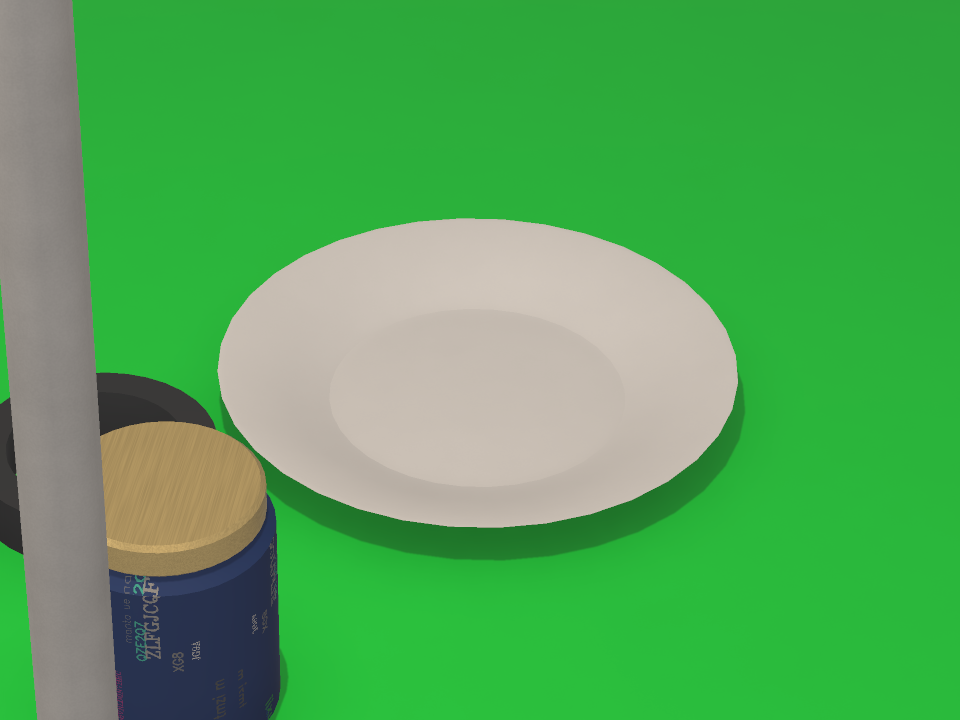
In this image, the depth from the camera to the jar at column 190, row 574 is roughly 1.22 m.
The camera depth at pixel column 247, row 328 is 1.48 m.
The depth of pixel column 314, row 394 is 1.46 m.
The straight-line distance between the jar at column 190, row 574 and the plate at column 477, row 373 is 0.29 m.
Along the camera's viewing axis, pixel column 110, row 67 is 1.70 m out.
